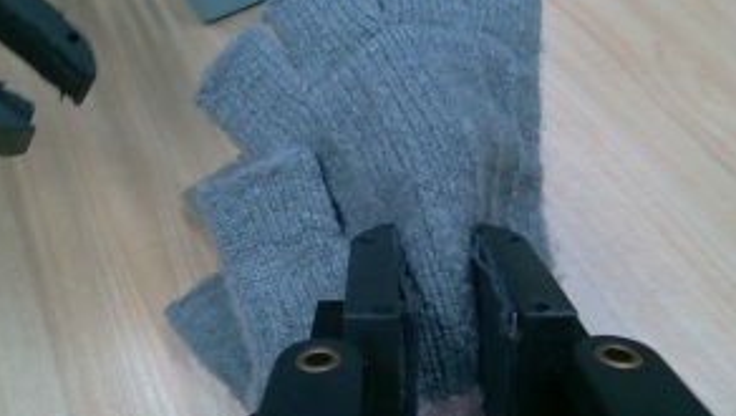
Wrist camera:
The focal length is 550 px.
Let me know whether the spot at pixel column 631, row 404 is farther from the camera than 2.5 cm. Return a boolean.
true
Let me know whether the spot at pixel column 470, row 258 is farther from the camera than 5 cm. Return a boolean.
true
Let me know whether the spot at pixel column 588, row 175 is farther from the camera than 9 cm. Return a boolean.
true
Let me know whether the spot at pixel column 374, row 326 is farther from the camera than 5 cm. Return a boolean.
true
